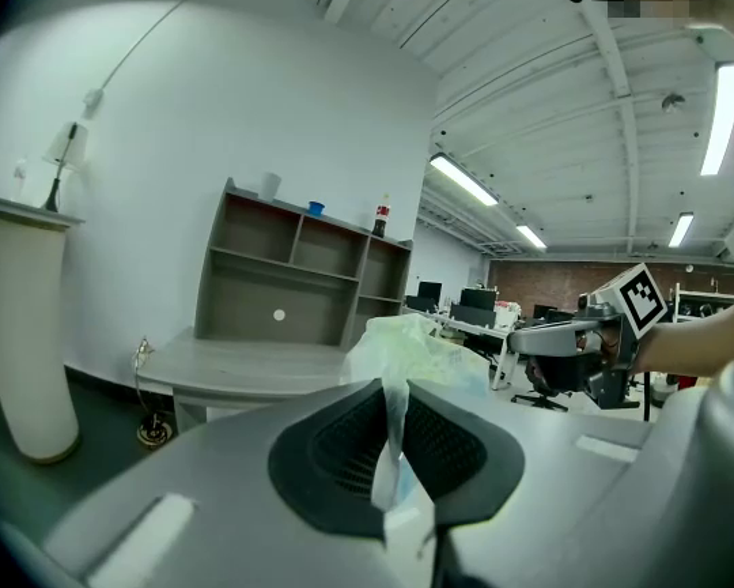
The photo places the surface at <249, 296> at a depth of 84 cm.
Looking at the surface at <446, 192> and the surface at <364, 204>, the camera sits closer to the surface at <364, 204>.
Between the surface at <329, 364> and the surface at <446, 192>, the distance is 346 cm.
